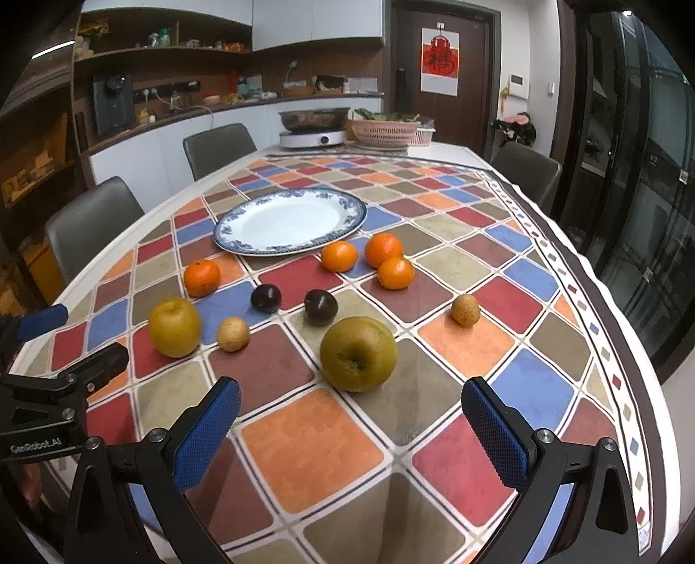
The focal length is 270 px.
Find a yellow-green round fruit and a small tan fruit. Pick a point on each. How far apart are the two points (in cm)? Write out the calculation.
Yellow-green round fruit: at (358, 353), depth ≈ 15.2 cm
Small tan fruit: at (464, 308), depth ≈ 20.5 cm
Difference across the image ≈ 9.1 cm
Depth difference = 20.5 − 15.2 = 5.3 cm
Distance = √(difference across the image² + depth difference²) = √(9.1² + 5.3²) = 10.5 cm
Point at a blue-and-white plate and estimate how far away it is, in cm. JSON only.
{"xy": [286, 222], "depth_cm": 35.8}
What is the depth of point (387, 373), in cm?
15.5
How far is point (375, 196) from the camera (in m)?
0.44
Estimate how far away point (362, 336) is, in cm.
15.4
